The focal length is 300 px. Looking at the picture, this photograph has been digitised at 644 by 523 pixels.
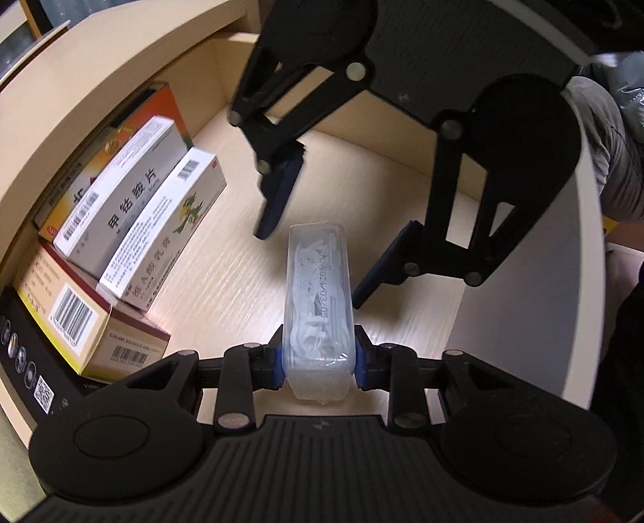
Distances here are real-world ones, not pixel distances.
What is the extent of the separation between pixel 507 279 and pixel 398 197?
0.116m

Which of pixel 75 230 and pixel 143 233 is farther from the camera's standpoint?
pixel 143 233

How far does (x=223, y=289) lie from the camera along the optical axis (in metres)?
0.202

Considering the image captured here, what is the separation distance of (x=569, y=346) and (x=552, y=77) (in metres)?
0.084

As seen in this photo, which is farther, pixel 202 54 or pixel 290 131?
pixel 202 54

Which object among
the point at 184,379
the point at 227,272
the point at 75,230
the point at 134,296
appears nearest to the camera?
the point at 184,379

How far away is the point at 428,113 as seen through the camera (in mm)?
79

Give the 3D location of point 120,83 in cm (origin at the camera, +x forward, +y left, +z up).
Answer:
(13.3, 13.0, 11.5)

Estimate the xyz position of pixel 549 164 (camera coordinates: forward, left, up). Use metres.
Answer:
(0.069, -0.068, 0.030)

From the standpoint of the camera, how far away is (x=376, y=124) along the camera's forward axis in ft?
0.737

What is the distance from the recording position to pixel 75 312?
11.8 centimetres

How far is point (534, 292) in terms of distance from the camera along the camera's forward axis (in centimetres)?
11.3

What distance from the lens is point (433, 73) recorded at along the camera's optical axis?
0.071 meters

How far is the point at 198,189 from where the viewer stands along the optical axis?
19.9 centimetres

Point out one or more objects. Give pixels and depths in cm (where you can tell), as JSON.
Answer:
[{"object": "orange box", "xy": [161, 109], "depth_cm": 18.2}, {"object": "black box", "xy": [24, 362]}, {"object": "clear plastic case", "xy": [318, 298]}, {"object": "open drawer", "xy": [395, 193], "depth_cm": 23.8}, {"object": "barcode", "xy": [77, 314], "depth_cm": 11.8}]

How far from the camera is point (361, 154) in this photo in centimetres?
25.1

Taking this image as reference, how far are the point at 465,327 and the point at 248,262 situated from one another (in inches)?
6.07

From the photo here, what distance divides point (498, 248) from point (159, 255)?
0.198 meters
